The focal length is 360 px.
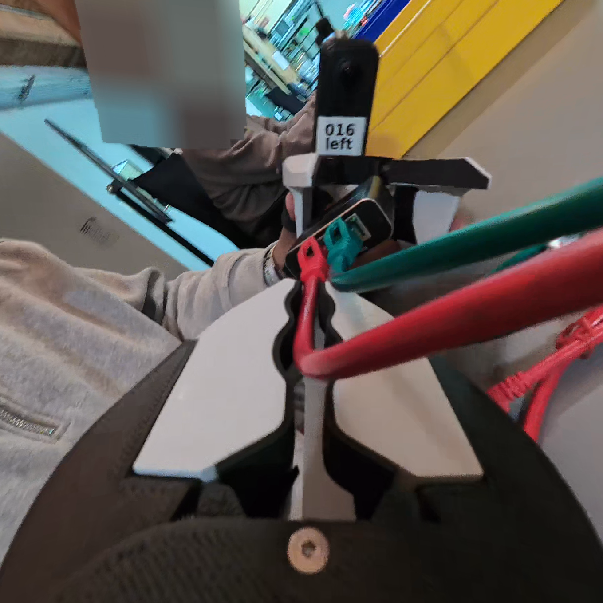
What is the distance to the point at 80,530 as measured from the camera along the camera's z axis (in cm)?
5.6

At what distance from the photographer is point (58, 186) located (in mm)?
3716

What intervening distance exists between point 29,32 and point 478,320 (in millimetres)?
5335

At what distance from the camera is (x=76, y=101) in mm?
4813

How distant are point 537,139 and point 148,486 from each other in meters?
0.314

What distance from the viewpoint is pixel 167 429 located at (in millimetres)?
72

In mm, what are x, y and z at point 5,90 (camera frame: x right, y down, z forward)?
(-2900, -2067, 3628)

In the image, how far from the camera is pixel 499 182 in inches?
10.22

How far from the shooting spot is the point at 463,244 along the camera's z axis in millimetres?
56

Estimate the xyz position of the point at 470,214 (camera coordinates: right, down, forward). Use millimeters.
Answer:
(126, -65, 263)

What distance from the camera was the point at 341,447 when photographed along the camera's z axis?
7.1 cm

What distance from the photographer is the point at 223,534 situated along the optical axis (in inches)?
2.05

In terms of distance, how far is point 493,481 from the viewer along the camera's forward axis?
0.207 feet

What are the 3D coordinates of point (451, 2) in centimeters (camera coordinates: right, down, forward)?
(15.3, -30.2, 36.0)

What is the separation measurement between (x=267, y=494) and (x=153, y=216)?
90.6 cm

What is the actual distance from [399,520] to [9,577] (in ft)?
0.187

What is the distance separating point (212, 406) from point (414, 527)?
0.148ft
